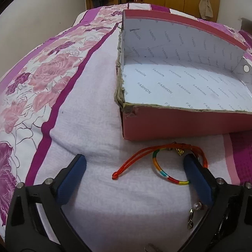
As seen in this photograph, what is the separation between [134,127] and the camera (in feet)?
0.264

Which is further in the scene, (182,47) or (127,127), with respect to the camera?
(182,47)

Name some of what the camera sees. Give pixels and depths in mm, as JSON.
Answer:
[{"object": "bed", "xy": [88, 120], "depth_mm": 112}]

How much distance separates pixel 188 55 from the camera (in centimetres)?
17.0

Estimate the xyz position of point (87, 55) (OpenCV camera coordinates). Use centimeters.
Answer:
(-7.4, -13.0, 18.7)

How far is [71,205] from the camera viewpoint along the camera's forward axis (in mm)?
72

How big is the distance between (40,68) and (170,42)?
275mm

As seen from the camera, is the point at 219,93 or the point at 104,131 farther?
the point at 219,93

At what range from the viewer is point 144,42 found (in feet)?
0.518

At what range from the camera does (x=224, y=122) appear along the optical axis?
71 mm

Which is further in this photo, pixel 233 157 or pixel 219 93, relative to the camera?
pixel 219 93

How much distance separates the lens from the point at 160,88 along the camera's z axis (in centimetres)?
13.2

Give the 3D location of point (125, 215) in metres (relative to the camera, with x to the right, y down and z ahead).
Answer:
(-0.001, 0.065, 0.069)

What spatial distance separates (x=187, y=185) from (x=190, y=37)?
0.707 ft

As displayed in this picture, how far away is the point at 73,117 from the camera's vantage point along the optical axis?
11.6cm

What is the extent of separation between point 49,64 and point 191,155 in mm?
292

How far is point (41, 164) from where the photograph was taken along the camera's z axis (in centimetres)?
8.8

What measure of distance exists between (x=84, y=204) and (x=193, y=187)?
86 mm
